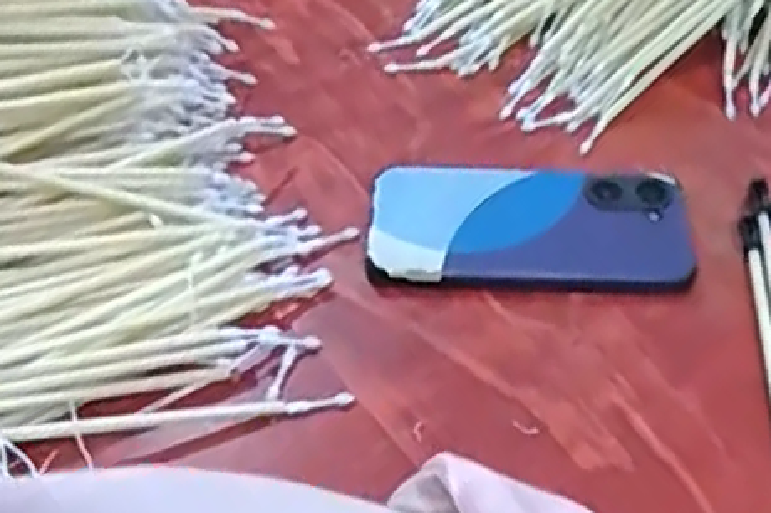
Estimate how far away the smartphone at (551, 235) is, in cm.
49.7
